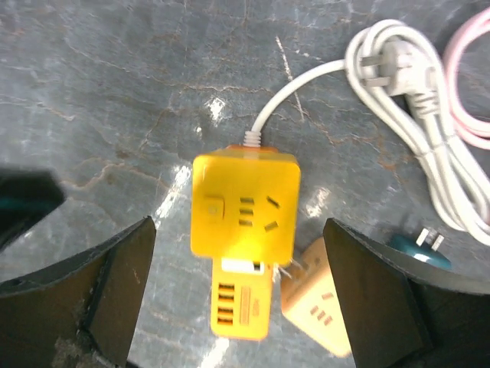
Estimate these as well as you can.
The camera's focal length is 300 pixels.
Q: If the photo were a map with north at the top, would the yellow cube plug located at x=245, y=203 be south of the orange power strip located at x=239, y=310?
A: No.
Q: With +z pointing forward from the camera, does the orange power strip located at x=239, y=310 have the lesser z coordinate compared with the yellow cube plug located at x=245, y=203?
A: No.
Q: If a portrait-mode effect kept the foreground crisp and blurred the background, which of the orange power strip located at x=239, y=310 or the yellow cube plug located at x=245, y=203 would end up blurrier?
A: The orange power strip.
